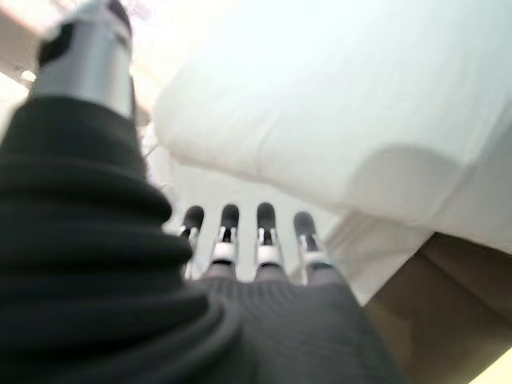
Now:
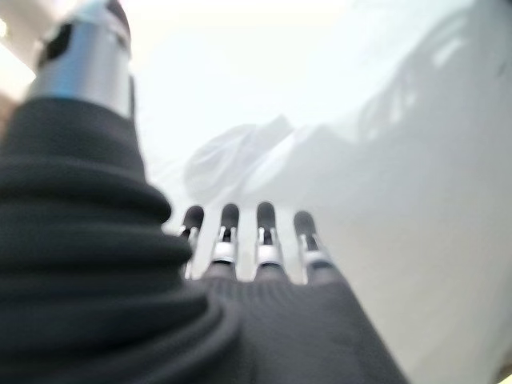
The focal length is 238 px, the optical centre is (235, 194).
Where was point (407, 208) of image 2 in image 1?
[451, 175]
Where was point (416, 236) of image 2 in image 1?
[463, 197]
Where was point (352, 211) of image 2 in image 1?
[403, 187]
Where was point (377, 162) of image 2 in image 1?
[417, 141]
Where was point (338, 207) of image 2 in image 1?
[390, 186]
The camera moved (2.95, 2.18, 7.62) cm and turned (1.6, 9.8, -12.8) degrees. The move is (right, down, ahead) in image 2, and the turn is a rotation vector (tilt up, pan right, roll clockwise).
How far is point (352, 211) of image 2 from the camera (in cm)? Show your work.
Same point in image 1: (403, 187)
Lens distortion: small
Without the rotation = (403, 187) rotated by (-1.6, -9.8, 12.8) degrees = (346, 224)
Parallax in y = 224 - 211 = 13 px
Pixels from centre = 224 - 194 = 30 px
Depth = (focal length * move down - pixels from centre * move ahead) / parallax = (238 * 2.18 - 30 * 7.62) / 13 = (518.84 - 228.6) / 13 = 290.24 / 13 = 22.3 cm
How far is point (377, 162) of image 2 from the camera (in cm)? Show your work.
Same point in image 1: (417, 141)
Lens distortion: small
Without the rotation = (417, 141) rotated by (-1.6, -9.8, 12.8) degrees = (365, 186)
Parallax in y = 186 - 162 = 24 px
Pixels from centre = 186 - 194 = -8 px
Depth = (focal length * move down - pixels from centre * move ahead) / parallax = (238 * 2.18 - (-8) * 7.62) / 24 = (518.84 - (-60.96)) / 24 = 579.8 / 24 = 24.2 cm
